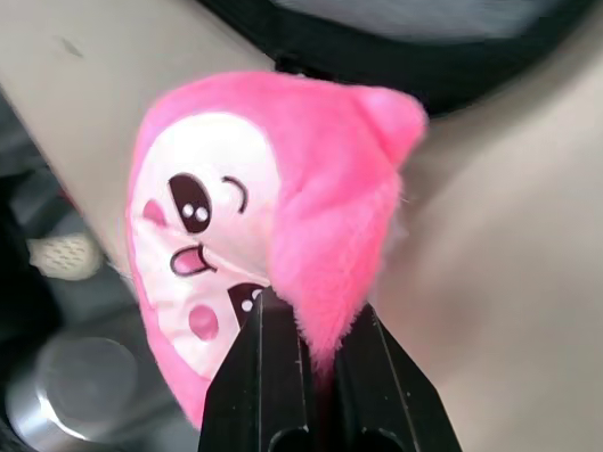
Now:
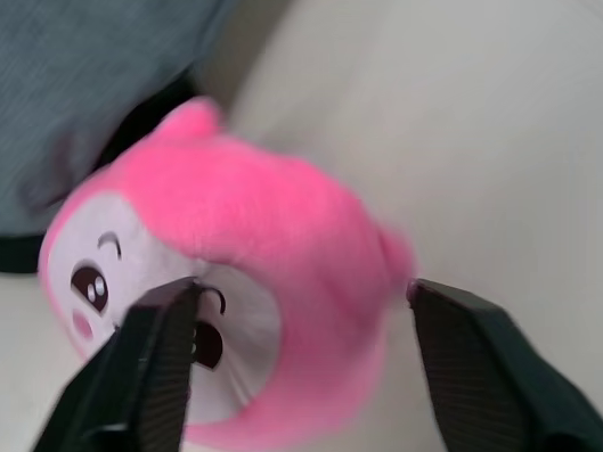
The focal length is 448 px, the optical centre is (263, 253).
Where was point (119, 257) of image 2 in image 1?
moved
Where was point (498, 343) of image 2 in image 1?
on the gripper
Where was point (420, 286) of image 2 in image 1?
on the gripper
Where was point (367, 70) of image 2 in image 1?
out of view
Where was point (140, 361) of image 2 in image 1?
on the gripper
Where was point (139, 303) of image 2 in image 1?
on the gripper
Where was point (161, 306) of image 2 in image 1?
on the gripper
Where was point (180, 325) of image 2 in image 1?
on the gripper
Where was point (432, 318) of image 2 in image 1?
on the gripper
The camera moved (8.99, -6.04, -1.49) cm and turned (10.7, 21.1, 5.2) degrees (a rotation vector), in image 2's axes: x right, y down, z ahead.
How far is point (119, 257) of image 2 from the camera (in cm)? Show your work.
Match in image 1: it moved, so can't triangulate
Depth ≈ 10.9 cm
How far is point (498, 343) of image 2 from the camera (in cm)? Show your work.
Match in image 1: it moves with the camera, so can't triangulate
Depth ≈ 7.0 cm
